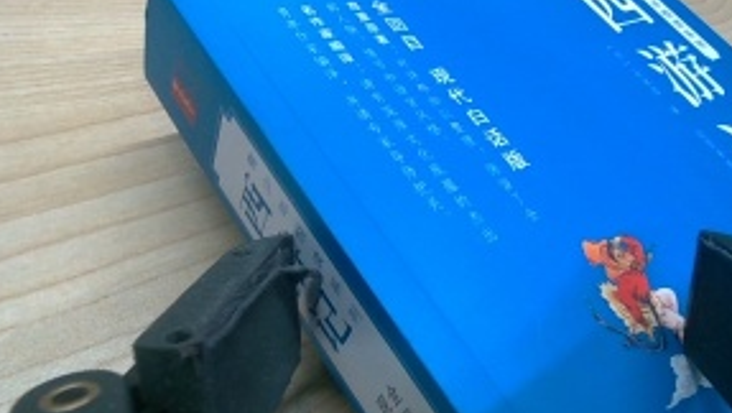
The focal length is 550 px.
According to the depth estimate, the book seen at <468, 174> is 108 mm from the camera.
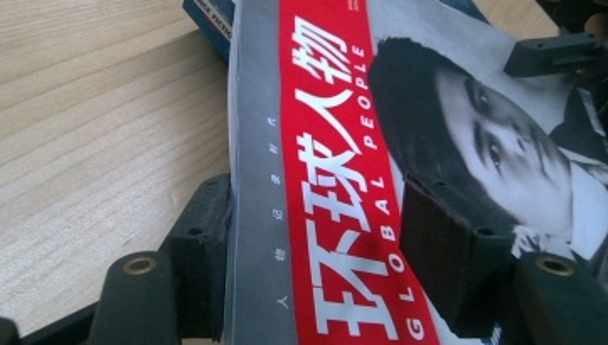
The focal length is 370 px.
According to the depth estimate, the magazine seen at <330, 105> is 150 mm from the camera.
